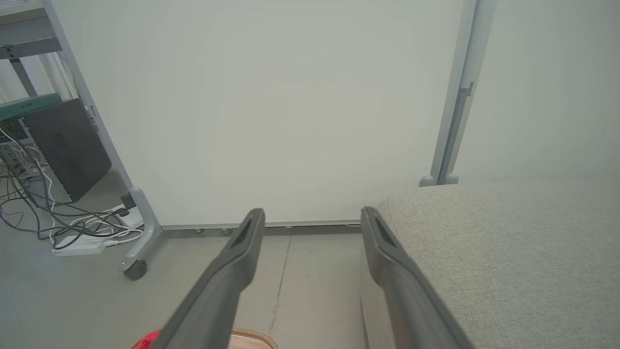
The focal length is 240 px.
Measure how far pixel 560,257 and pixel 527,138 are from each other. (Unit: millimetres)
Approx. 554 millimetres

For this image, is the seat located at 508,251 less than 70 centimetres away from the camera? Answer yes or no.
Yes

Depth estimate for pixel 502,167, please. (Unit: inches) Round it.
Approx. 28 inches

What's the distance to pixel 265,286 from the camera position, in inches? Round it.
Approx. 28 inches

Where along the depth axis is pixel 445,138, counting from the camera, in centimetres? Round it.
Approx. 67 centimetres

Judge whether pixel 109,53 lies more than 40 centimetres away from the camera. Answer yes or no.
Yes

